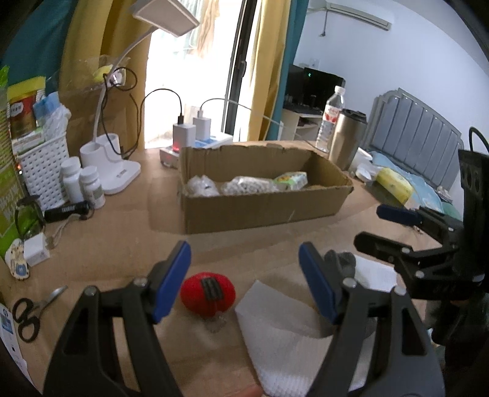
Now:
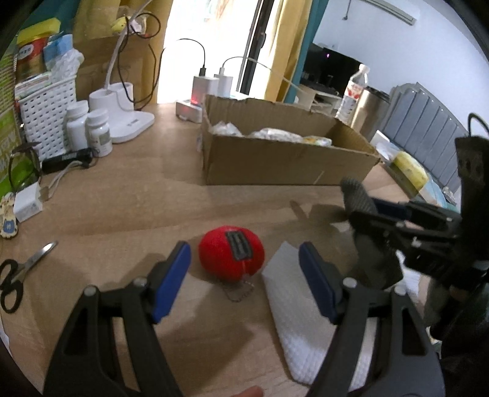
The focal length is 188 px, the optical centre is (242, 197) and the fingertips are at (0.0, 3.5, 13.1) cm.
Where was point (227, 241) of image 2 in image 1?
[201, 286]
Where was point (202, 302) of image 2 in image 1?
[185, 333]
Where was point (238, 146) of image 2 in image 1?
[209, 204]
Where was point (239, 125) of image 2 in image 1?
[213, 175]
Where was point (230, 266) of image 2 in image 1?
[204, 306]
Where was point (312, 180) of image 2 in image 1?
[286, 219]
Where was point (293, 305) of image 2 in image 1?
[262, 335]
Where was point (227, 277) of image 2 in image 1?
[204, 313]
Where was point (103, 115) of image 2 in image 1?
[94, 174]
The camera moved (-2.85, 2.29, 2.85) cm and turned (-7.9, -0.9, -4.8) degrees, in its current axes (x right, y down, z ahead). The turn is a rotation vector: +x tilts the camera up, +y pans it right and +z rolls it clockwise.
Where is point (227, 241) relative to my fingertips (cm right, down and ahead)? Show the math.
In image 1: (201, 286)
Lens distortion: too large to triangulate
Estimated depth ≈ 13.0 cm
Right of the camera = (x - centre x) · depth / focal length = (227 - 242) · 13.0 / 188 = -1.0 cm
Down from the camera = (y - centre y) · depth / focal length = (241 - 197) · 13.0 / 188 = 3.0 cm
Offset = (right, down, depth) - fingertips = (-1.0, 3.0, 13.0) - (0.0, 3.5, 13.1) = (-1.0, -0.5, -0.1) cm
Would closing now pinch that exact spot? yes
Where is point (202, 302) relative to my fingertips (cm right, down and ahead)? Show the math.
In image 1: (185, 333)
Lens distortion: too large to triangulate
Estimated depth ≈ 12.0 cm
Right of the camera ≈ -2.9 cm
Down from the camera ≈ 7.7 cm
Offset = (right, down, depth) - fingertips = (-2.9, 7.7, 12.0) - (0.0, 3.5, 13.1) = (-2.9, 4.2, -1.1) cm
Would closing now pinch that exact spot? no
